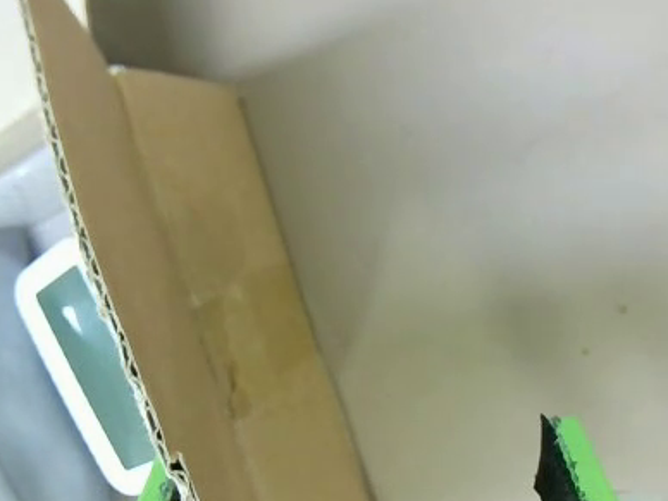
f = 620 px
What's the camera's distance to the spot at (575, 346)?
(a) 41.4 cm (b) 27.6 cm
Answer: b
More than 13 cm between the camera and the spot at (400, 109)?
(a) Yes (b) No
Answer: a
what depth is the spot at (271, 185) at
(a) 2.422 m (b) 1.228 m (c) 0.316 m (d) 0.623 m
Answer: c
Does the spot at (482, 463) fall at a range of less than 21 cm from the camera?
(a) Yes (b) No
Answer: b
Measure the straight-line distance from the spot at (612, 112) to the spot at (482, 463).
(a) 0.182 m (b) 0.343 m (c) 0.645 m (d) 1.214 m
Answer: a
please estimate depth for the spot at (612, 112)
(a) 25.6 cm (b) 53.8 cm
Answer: a
